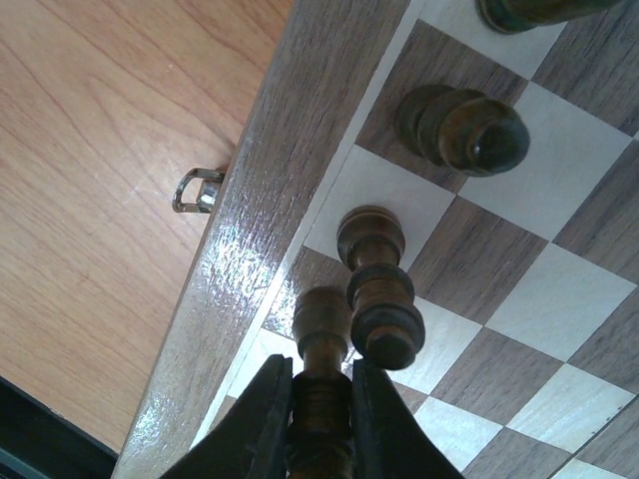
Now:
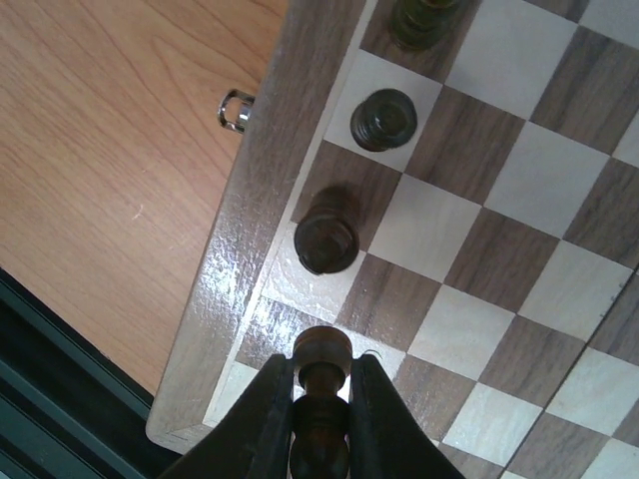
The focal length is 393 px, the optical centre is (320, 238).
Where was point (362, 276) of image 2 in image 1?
hidden
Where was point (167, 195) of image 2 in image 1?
[117, 262]
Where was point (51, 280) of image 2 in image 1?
out of view
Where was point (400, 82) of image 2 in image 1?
[404, 188]
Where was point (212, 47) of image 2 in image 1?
[166, 96]
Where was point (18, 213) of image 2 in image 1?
out of view
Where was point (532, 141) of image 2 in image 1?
[552, 264]
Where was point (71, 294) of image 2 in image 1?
[12, 355]
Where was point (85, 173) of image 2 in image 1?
[15, 231]
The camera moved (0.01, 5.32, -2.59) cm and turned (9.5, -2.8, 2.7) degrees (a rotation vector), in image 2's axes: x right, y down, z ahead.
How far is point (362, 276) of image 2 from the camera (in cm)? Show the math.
Same point in image 1: hidden, so can't triangulate
Depth by eye ≈ 14.2 cm
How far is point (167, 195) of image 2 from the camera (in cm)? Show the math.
Same point in image 1: (117, 262)
Lens distortion: small
Corrected for the turn = (117, 262) rotated by (-9.5, 2.8, -2.7) degrees = (139, 337)
Shift in y = 337 - 195 = 142 px
Pixels from centre = 337 - 238 = 99 px
Depth = (focal length * move down - pixels from centre * move ahead) / shift = (393 * 5.32 - 99 * (-2.59)) / 142 = (2090.76 - (-256.41)) / 142 = 2347.17 / 142 = 16.5 cm
